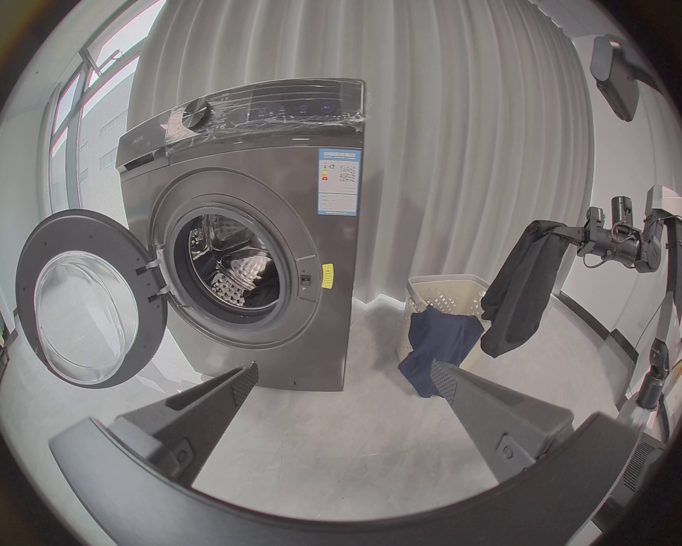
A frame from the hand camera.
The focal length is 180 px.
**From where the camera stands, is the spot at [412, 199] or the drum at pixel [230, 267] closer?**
The nearer one is the drum at pixel [230, 267].

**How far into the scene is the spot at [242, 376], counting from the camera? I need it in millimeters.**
Approximately 82 mm.

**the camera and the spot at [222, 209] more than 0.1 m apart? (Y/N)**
Y

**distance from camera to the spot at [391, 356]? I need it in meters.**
0.747 m or so.

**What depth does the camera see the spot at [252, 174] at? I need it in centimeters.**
It's about 27.5 cm away.

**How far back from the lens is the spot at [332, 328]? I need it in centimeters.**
43.2 cm or so.

